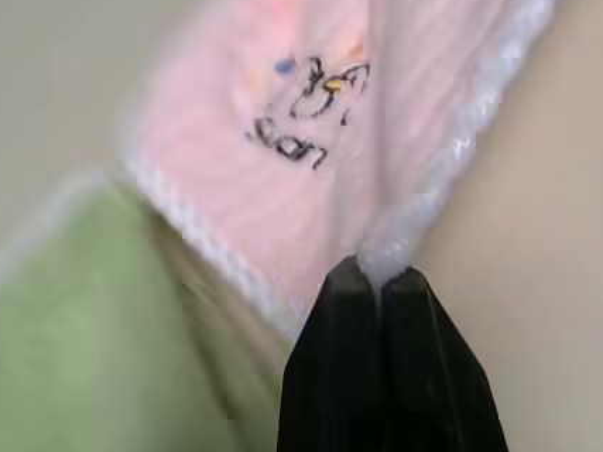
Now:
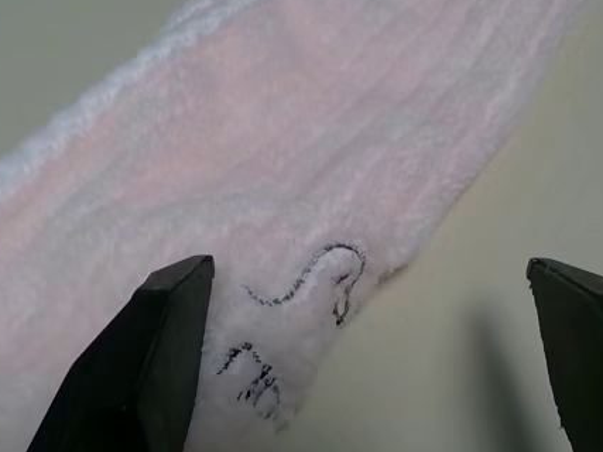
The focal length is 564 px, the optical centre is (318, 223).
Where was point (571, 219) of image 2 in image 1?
out of view
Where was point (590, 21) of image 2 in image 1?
out of view
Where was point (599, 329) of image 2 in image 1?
on the gripper
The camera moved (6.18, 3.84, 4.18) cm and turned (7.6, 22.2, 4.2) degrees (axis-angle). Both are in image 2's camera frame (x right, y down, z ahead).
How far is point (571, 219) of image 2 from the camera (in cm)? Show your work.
Same point in image 1: out of view, so can't triangulate
Depth ~ 17.5 cm
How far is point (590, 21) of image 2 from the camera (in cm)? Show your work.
Same point in image 1: out of view, so can't triangulate
Depth ~ 22.7 cm
